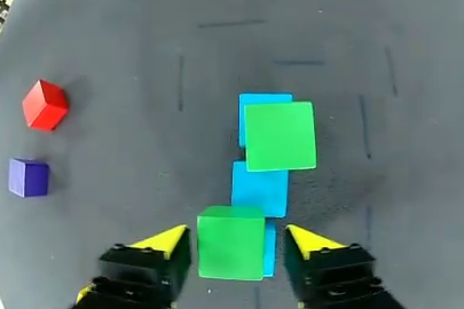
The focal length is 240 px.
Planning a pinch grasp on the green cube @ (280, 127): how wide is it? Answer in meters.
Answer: about 0.029 m
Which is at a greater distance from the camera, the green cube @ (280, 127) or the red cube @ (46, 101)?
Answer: the red cube
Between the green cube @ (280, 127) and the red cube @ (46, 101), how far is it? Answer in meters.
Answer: about 0.181 m
